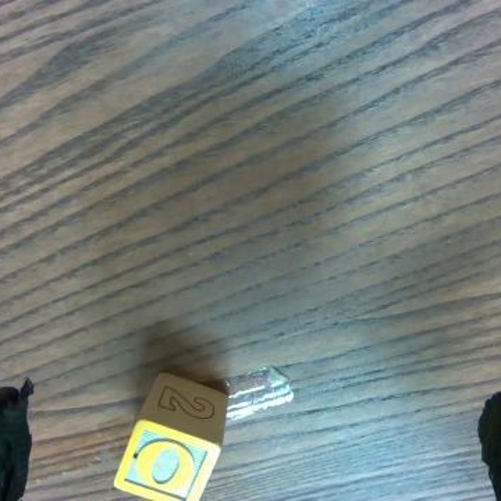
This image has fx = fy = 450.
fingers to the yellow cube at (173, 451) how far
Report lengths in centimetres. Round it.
about 7cm
